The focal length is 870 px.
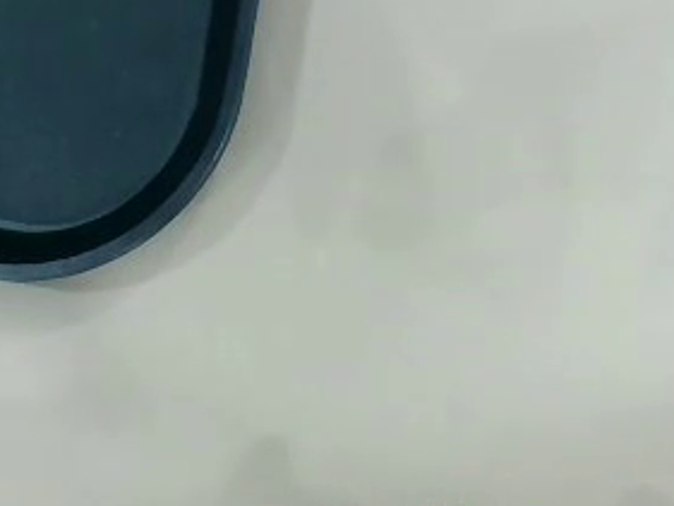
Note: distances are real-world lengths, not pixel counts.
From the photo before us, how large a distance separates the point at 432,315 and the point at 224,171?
0.218 ft

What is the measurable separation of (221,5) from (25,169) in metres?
0.07

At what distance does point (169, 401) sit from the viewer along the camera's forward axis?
223 millimetres

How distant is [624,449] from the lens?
220 millimetres

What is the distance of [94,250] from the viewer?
0.21 metres

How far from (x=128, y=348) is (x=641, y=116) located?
0.15 meters

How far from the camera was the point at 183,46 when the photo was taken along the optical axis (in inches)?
9.06

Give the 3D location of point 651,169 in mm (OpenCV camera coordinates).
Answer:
(87, -23, 228)

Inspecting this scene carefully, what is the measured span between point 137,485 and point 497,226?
0.12 m

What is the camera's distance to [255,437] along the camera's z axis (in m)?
0.22

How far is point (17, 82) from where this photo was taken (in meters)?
0.23

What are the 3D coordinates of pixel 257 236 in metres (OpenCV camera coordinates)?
(-0.021, -0.004, 0.227)

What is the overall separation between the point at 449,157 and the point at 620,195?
48 millimetres

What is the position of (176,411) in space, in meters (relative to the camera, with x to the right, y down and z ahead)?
(-0.042, 0.042, 0.223)

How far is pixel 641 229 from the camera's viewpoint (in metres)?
0.23

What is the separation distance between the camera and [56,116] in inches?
9.00

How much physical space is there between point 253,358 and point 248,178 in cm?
4.7

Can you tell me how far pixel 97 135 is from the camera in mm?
228
